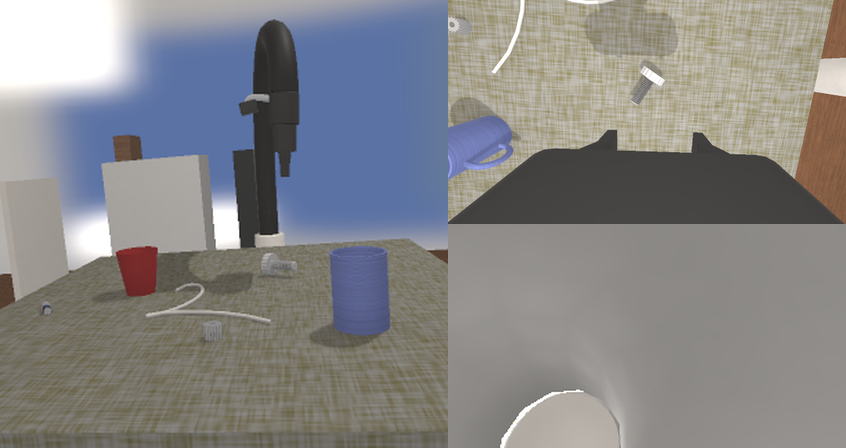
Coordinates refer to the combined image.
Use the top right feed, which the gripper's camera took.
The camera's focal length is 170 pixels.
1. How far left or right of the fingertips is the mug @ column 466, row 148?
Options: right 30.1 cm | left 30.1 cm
left 30.1 cm
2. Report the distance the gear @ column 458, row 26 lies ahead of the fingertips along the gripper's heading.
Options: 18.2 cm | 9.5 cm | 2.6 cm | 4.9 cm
18.2 cm
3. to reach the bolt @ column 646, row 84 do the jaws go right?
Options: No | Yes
No
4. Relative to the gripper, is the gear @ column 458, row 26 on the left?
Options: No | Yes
Yes
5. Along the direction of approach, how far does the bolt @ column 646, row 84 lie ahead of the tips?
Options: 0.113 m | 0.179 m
0.179 m
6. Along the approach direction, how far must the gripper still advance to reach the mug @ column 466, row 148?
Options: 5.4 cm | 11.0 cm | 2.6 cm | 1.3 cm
11.0 cm
